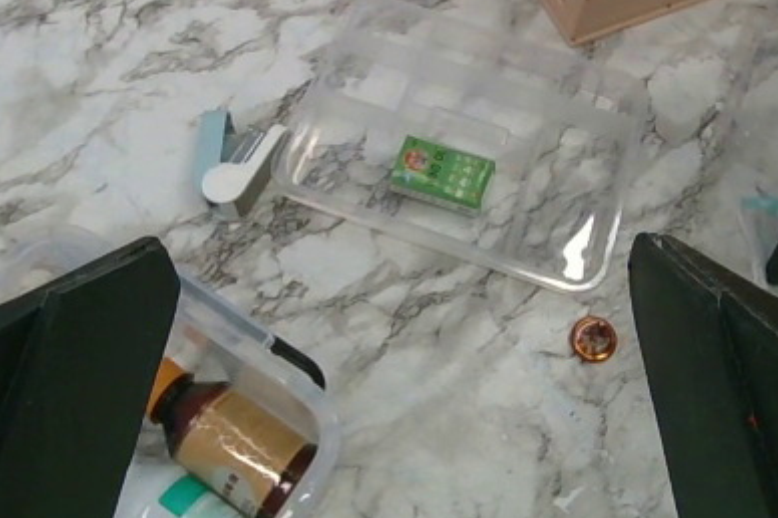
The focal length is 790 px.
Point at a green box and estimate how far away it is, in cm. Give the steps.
Position in the image: (434, 173)
Opposite edges: (396, 160), (486, 189)
Size in the image = √((486 - 396)² + (189 - 160)²) = 95 px
Real size ≈ 5.6 cm
Distance = focal length × real size / size in the image = 790 × 5.6 / 95 = 46.6 cm
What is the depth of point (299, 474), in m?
0.37
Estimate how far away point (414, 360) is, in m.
0.44
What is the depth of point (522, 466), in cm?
41.6
